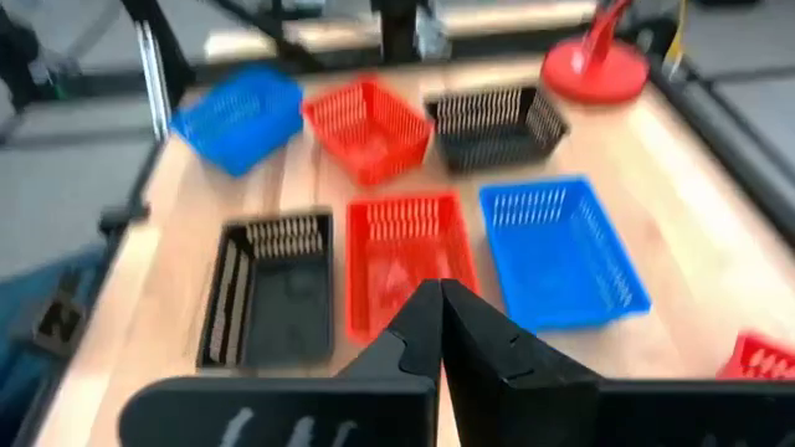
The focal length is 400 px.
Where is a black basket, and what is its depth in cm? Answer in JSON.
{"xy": [268, 328], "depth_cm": 38.0}
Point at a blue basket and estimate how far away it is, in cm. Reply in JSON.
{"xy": [573, 287], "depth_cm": 39.1}
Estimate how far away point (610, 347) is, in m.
0.356
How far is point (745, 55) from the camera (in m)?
2.031
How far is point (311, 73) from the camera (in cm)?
65.2
